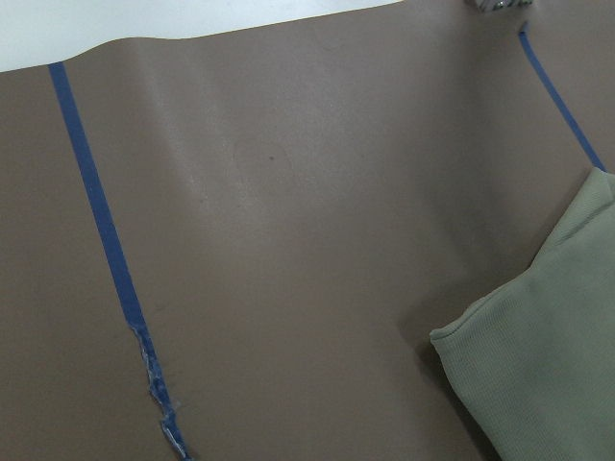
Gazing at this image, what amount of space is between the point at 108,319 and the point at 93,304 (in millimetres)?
13

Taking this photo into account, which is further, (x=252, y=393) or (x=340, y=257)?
(x=340, y=257)

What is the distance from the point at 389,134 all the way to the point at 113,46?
0.218 meters

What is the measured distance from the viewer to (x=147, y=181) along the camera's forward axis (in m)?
0.302

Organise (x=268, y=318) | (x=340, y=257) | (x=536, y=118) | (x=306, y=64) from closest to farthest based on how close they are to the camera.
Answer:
(x=268, y=318)
(x=340, y=257)
(x=306, y=64)
(x=536, y=118)

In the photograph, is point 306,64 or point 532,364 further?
point 306,64

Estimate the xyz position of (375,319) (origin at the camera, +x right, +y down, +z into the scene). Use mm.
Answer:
(46, 58, 303)

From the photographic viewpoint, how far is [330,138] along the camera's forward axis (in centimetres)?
34.4

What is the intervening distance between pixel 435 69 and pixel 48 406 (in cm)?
37.8

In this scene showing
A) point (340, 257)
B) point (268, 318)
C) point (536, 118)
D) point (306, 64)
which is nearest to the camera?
point (268, 318)

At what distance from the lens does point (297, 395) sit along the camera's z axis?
0.276 metres

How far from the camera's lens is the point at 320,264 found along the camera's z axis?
30.8 cm

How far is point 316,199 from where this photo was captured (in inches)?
12.77

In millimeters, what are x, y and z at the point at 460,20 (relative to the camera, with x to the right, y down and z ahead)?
(143, -199, 417)

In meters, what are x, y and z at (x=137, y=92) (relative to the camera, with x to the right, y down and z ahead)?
(-0.122, -0.101, 0.322)

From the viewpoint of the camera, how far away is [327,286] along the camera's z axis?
11.96 inches

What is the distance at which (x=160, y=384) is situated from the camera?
26.3 cm

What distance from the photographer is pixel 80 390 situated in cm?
25.3

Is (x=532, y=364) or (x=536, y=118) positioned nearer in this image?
(x=532, y=364)

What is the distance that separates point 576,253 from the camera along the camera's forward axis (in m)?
0.351

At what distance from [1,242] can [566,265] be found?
39.4 cm

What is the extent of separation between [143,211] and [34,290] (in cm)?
7.9

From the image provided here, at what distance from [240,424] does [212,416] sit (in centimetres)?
1.7
